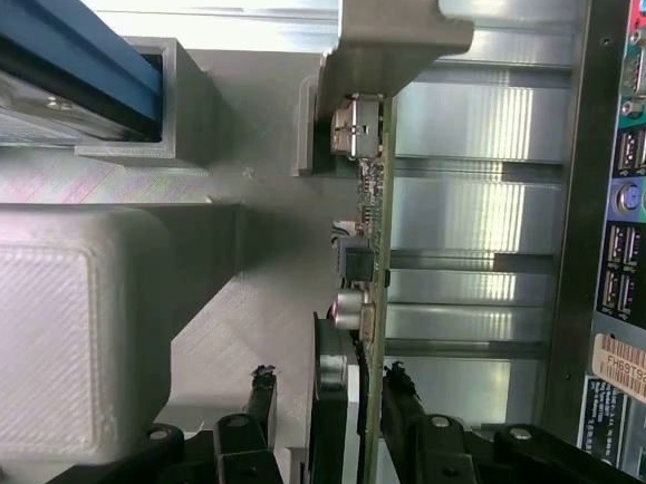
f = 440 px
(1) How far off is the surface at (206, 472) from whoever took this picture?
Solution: 4 in
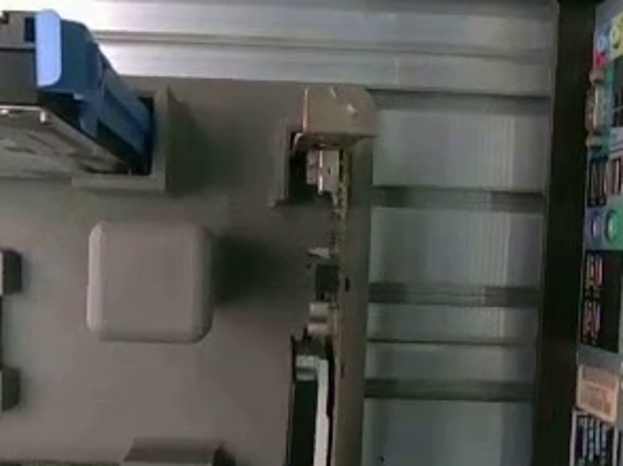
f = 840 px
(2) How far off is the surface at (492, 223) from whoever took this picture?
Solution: 14 in
